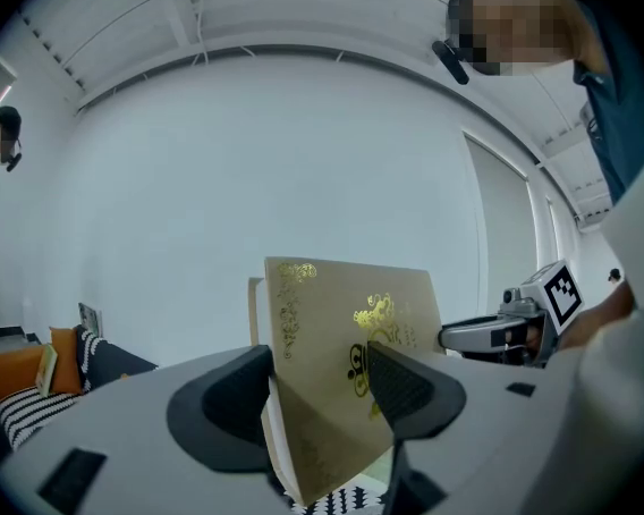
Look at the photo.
Q1. distance from camera to the point at [181, 276] in centimeters?
A1. 56.8 cm

Q2. Could you check which is nearer to the camera, the point at [253, 268] or the point at [393, 115]?
A2. the point at [253, 268]

Q3. What depth would a depth sensor at the camera report for the point at [367, 252] in centimeters?
A3. 68.2 cm

Q4. Distance of the point at [329, 238] from the lens in centimeters?
A4. 66.9 cm

